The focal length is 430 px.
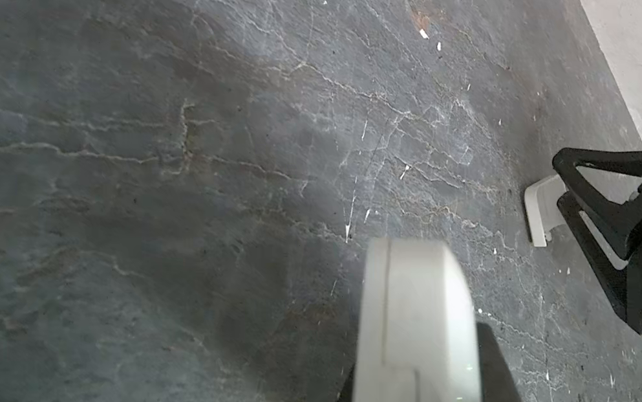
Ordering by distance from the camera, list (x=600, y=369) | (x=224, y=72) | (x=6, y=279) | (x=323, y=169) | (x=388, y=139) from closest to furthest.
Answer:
(x=6, y=279) < (x=224, y=72) < (x=323, y=169) < (x=388, y=139) < (x=600, y=369)

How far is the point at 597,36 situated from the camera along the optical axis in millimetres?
467

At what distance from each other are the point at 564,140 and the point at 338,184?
0.26 meters

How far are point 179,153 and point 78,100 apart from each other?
2.8cm

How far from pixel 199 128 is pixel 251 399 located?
80 mm

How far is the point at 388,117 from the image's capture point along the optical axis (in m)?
0.20

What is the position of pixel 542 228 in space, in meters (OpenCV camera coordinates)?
(0.159, 0.020, 0.294)

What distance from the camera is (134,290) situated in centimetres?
13.8

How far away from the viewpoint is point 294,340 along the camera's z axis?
0.550ft

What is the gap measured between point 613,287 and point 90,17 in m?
0.28

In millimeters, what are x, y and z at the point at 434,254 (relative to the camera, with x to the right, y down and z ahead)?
(21, 9, 80)

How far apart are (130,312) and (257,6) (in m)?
0.10

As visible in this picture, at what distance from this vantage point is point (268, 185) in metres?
0.16

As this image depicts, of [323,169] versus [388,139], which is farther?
[388,139]

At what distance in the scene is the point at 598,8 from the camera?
438 millimetres

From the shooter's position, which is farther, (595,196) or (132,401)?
(595,196)

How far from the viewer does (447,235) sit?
0.737 feet

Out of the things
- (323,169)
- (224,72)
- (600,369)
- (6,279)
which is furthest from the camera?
(600,369)

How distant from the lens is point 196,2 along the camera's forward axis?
15.0 cm

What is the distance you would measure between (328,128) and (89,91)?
0.262 feet

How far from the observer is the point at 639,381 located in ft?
1.33

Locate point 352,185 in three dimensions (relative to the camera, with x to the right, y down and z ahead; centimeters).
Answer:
(1.4, -0.7, 18.7)
